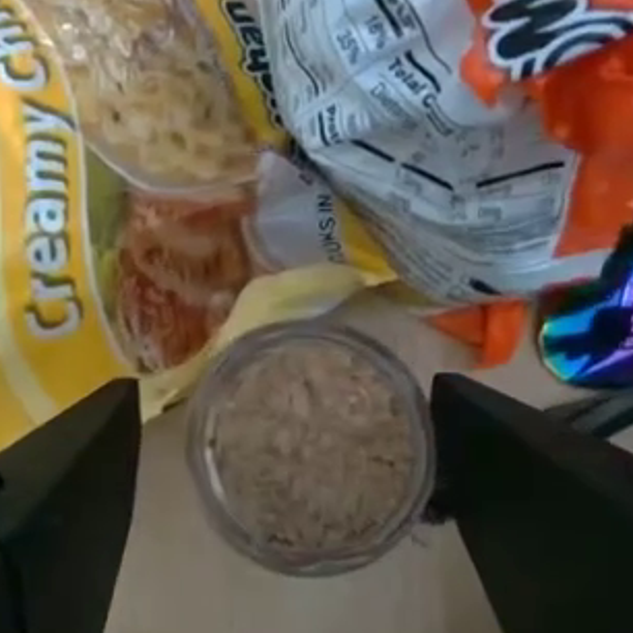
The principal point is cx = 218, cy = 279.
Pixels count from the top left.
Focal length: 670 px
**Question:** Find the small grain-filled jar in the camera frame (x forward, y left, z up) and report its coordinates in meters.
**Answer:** (0.097, -0.013, -0.024)

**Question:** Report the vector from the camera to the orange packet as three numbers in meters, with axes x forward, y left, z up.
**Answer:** (0.086, -0.039, 0.024)

